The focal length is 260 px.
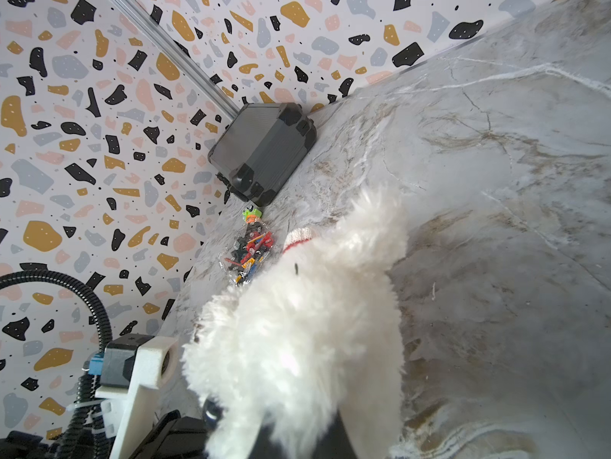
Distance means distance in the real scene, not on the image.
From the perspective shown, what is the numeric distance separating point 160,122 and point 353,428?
0.83 metres

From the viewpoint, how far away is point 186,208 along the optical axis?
2.483 ft

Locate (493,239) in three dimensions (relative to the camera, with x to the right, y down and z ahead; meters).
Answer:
(0.186, 0.009, 0.258)

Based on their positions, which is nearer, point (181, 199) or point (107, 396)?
point (107, 396)

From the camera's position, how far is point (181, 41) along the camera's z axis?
0.69 m

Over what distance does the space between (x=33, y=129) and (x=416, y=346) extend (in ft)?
2.70

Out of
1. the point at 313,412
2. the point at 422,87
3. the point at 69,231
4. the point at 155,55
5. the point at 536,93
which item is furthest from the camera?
the point at 155,55

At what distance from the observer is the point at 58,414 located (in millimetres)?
574

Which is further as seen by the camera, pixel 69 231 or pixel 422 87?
pixel 69 231

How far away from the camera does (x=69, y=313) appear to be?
586 millimetres

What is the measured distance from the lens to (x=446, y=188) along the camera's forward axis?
0.32 metres

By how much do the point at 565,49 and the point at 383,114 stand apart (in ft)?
0.76

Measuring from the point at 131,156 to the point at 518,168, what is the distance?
79.7cm

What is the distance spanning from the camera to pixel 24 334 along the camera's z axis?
539 mm

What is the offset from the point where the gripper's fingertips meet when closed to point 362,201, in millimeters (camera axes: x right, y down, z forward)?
(30, -62, 27)

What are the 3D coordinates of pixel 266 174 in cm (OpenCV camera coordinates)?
(-8.4, -11.0, 55.2)

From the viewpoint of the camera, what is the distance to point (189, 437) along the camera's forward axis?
21.2 centimetres

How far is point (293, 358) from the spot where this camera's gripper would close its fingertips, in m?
0.02

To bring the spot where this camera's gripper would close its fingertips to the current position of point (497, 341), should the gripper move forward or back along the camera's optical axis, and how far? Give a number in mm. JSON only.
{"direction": "forward", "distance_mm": 125}

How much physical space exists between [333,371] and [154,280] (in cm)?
75.7

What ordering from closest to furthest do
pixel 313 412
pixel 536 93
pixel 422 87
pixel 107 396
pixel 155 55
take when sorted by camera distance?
1. pixel 313 412
2. pixel 107 396
3. pixel 536 93
4. pixel 422 87
5. pixel 155 55

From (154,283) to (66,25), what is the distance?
60.8cm

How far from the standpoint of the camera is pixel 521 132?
294mm

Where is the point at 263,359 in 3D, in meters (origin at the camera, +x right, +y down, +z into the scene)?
(-0.013, 0.038, 0.081)

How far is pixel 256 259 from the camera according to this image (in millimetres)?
485

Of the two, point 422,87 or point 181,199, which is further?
point 181,199

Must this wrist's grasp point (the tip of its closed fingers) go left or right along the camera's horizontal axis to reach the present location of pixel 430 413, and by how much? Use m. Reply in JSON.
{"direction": "right", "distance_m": 0.110}
